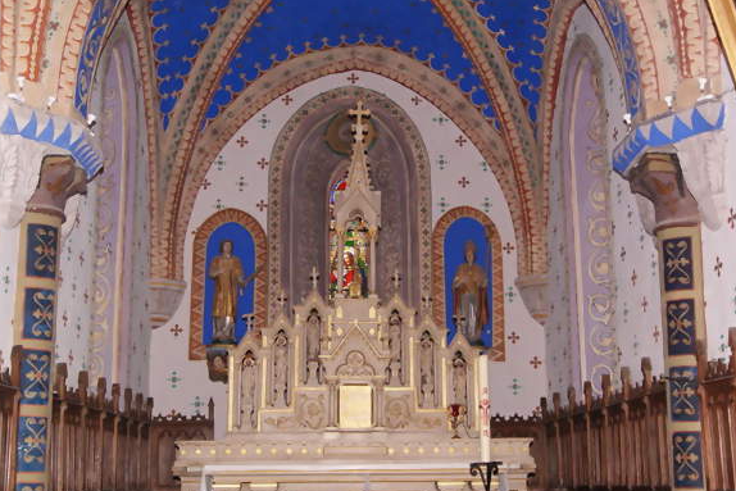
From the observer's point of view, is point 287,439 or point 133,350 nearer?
point 287,439

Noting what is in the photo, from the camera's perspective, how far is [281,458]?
1241 centimetres

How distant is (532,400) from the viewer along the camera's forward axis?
17549 mm

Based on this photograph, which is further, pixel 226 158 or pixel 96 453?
pixel 226 158

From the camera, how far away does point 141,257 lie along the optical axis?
1692 cm

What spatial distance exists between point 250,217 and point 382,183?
2466 millimetres

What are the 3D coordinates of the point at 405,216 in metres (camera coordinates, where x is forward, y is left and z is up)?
(18.95, -0.66, 0.51)

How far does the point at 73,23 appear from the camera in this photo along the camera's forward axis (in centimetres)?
1132

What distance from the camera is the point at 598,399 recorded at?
1404 cm

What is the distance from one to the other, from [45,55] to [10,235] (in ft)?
6.16

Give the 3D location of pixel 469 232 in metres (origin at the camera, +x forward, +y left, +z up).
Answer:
(18.55, -1.74, 0.22)

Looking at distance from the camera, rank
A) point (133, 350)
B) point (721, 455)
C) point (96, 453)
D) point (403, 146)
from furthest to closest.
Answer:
1. point (403, 146)
2. point (133, 350)
3. point (96, 453)
4. point (721, 455)

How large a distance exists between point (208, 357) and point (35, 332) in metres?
6.61

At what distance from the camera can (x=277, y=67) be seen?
18.8m

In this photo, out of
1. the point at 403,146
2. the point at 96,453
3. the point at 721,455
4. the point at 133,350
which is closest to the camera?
the point at 721,455

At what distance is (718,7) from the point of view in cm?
852

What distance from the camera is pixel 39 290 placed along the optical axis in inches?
432

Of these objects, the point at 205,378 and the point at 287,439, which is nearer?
the point at 287,439

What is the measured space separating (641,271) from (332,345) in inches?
158

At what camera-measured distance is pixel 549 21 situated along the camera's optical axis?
647 inches

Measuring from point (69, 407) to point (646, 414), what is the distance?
21.3 feet

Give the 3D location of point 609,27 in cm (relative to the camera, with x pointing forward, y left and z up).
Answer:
(1206, -268, 242)

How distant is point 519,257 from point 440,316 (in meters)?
1.64
